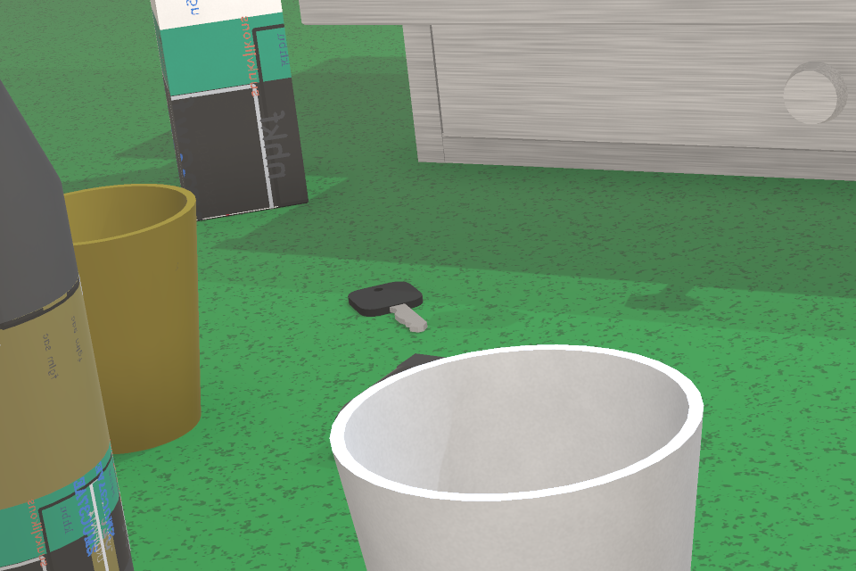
the key at column 390, row 302 to the cup at column 141, row 307 dist:
0.149 metres
lens-to-spot at pixel column 396, row 98 distance:
1.062 metres
distance from camera to the key at column 390, row 302:
0.712 metres
nearer item, the spot at pixel column 686, row 19 vs the cup at column 141, row 307:
the cup at column 141, row 307
the spot at pixel column 658, row 123 z distance from camera:
0.833 metres
the spot at pixel column 167, row 150 distance to camera:
1.004 metres
the spot at pixel column 22, row 53 distance from viewpoint:
1.336 metres
